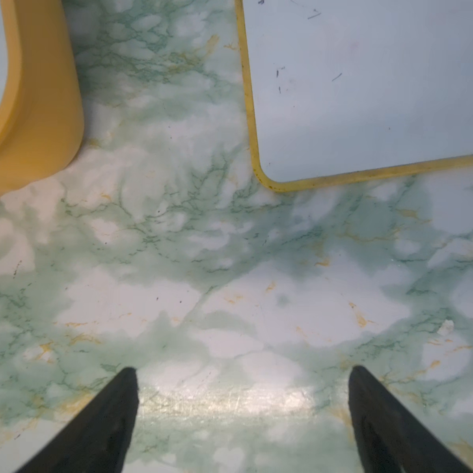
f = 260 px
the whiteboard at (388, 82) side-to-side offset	right by 4.0 in
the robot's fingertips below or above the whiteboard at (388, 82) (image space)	below
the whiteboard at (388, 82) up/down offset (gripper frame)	up by 3.6 in
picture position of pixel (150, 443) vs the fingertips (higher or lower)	lower
